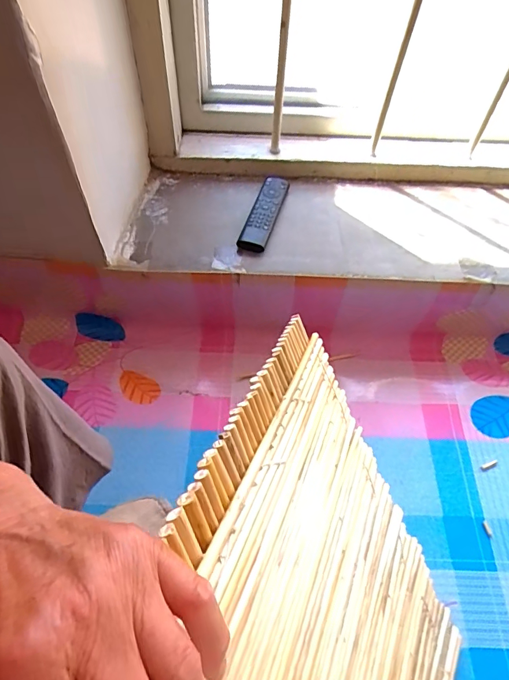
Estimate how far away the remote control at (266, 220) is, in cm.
69.7
